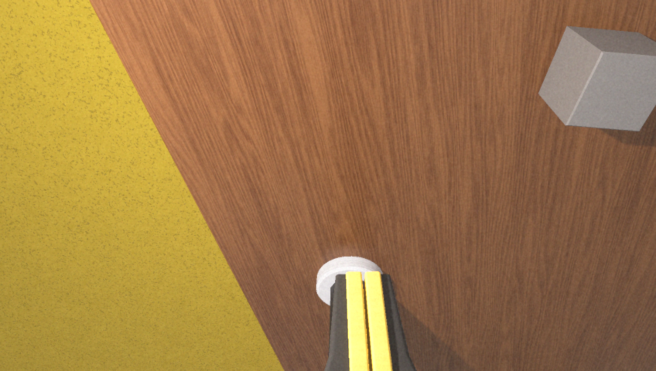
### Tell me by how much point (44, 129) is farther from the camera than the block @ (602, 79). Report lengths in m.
About 0.983 m.

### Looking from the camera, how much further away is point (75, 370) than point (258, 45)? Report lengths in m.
About 1.859 m.

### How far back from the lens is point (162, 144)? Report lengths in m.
About 1.319 m.

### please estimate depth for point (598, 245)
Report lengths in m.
About 0.508 m.

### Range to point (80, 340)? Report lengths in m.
About 2.041 m.

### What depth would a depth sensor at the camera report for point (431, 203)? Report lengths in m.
About 0.475 m.

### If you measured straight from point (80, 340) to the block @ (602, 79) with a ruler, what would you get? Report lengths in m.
About 2.397 m.

